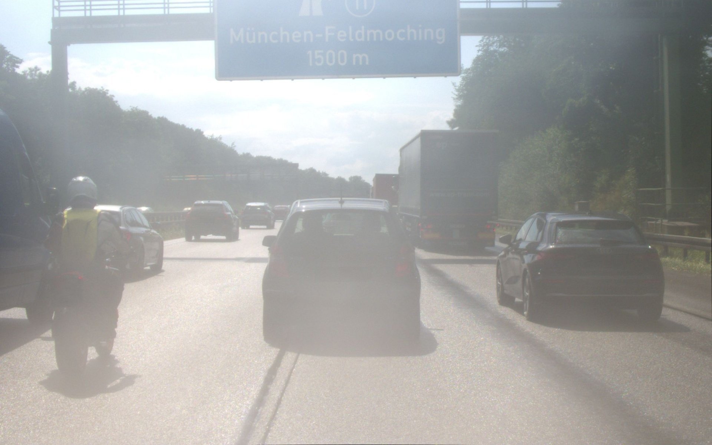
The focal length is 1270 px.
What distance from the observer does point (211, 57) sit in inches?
1628

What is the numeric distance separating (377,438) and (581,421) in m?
1.50

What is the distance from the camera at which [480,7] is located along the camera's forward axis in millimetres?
41192

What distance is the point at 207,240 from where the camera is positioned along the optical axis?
50458 mm

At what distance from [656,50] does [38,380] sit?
138ft

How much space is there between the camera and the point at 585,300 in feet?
51.5

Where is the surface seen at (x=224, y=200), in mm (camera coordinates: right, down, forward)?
(-5145, -705, 50611)

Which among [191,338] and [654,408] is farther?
[191,338]

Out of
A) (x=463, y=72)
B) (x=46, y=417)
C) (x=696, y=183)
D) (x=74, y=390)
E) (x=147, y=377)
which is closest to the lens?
(x=46, y=417)

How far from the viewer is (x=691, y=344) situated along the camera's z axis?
13836mm

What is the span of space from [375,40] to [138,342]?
28826 mm

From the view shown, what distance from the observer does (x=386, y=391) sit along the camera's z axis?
1050 centimetres

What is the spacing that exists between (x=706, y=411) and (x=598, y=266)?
6.48 m

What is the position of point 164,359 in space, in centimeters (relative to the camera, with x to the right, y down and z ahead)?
(-185, 138, 1244)

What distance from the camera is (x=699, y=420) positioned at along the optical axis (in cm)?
901

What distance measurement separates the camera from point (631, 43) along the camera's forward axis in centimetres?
4927

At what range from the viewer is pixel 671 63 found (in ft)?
165

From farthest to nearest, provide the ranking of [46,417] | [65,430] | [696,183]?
[696,183]
[46,417]
[65,430]

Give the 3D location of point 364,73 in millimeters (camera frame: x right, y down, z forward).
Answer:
(351, -4684, 41400)

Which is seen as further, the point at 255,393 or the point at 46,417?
the point at 255,393

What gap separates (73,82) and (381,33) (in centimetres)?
1021

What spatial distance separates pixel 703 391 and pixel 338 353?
12.9 feet

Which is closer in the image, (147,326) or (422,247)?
(422,247)
